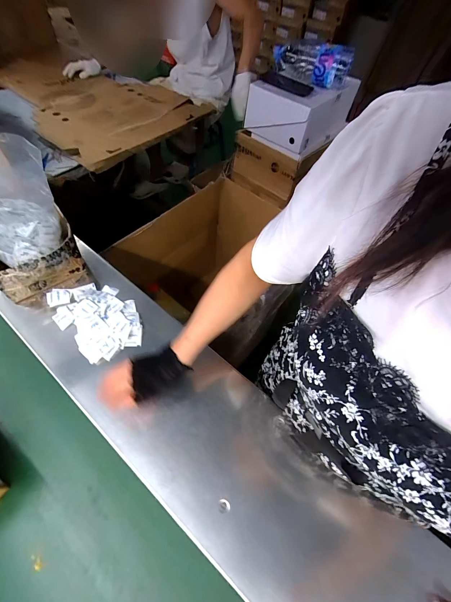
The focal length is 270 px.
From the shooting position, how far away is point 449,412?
170 millimetres

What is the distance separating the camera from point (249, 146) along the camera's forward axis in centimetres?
93.7

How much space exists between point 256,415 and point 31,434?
454 mm

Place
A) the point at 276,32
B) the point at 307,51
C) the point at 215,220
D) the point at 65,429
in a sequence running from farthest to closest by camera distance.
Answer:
1. the point at 276,32
2. the point at 215,220
3. the point at 307,51
4. the point at 65,429

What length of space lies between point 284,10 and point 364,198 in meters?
2.780

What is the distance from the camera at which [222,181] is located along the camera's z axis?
3.468ft

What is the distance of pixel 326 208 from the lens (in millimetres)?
216

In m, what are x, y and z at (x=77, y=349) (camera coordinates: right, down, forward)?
(-0.290, 0.094, 0.519)

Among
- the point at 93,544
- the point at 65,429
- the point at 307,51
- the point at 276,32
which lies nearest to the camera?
the point at 93,544

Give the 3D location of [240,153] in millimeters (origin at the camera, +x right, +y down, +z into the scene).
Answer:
(54, -550, 986)

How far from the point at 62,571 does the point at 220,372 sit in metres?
0.423

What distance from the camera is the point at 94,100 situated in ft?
3.465

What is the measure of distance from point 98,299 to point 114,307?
0.041 meters

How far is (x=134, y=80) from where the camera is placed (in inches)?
46.61

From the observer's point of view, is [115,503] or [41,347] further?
[41,347]

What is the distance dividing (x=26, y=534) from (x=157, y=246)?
0.848 meters

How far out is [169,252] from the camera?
1.129 m

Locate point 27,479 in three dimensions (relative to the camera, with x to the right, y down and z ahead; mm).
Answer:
(-328, 295, 439)

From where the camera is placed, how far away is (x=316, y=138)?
0.858 m

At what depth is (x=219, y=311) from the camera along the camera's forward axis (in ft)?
1.322

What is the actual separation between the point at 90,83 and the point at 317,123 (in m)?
1.012

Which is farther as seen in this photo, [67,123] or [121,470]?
[67,123]
